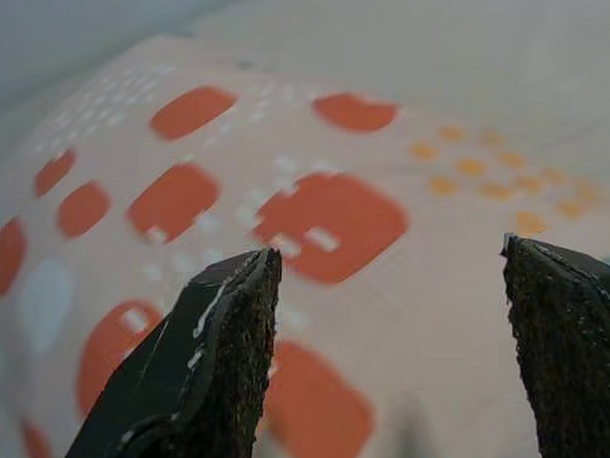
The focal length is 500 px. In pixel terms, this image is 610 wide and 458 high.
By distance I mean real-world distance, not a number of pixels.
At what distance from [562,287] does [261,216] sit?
20.3cm

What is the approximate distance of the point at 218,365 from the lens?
7.1cm

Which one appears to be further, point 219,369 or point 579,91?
point 579,91

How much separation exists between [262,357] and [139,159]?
281 millimetres

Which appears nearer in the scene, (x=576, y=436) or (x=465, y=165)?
(x=576, y=436)

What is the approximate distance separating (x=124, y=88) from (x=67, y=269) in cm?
19.0

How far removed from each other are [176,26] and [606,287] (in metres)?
0.939

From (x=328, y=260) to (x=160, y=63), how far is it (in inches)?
11.88

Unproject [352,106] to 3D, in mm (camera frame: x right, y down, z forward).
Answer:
(31, -81, 329)

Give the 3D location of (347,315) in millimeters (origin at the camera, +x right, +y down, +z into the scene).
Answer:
(19, 39, 226)

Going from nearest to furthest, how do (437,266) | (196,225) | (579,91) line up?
1. (437,266)
2. (196,225)
3. (579,91)

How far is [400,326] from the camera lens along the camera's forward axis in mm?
217

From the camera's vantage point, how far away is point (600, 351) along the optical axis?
68 mm

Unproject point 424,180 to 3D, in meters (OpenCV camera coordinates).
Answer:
(0.064, -0.026, 0.264)

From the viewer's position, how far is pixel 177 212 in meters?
0.297

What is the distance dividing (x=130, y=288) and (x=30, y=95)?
0.801m

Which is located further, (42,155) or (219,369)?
(42,155)

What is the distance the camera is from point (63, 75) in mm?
912

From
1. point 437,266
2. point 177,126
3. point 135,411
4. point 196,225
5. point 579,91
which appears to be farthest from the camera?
point 579,91

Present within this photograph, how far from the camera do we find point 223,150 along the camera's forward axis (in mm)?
316

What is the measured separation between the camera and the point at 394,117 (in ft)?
1.034

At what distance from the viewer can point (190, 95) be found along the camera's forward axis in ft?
1.251

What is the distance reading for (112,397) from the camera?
67 mm
